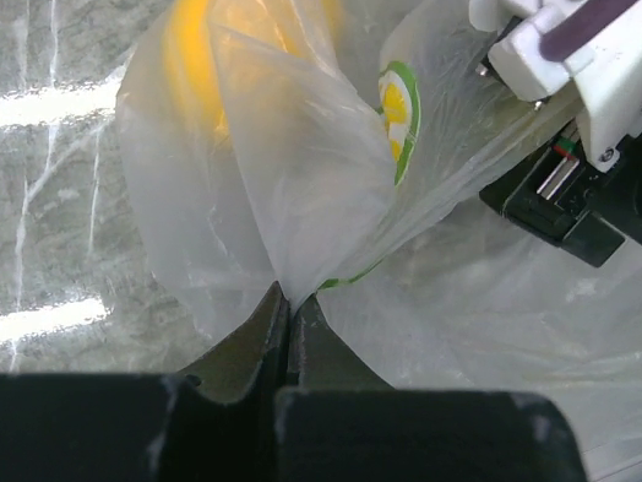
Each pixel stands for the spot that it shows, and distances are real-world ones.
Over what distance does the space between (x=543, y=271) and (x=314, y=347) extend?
0.26 metres

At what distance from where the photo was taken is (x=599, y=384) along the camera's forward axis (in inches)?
13.26

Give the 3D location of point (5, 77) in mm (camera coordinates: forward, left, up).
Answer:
(205, 138, 71)

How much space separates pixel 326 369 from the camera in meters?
0.09

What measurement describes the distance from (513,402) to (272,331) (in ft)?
0.25

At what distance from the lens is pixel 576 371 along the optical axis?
12.99 inches

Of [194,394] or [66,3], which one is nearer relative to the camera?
[194,394]

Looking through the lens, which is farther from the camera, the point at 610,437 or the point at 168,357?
the point at 610,437

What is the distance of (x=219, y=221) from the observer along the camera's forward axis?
232mm

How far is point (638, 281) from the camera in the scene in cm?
32.7

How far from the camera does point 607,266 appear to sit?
31.5 centimetres

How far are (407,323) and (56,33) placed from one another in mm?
231

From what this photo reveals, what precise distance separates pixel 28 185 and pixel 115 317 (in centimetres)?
7.4

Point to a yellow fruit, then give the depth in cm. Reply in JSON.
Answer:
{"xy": [200, 57], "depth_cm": 21.1}

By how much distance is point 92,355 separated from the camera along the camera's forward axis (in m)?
0.24

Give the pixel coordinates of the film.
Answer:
(302, 234)

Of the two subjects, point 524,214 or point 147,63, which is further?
point 147,63

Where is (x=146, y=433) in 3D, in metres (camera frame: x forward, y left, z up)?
(0.033, 0.012, -0.013)

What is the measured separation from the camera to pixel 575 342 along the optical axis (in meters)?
0.33
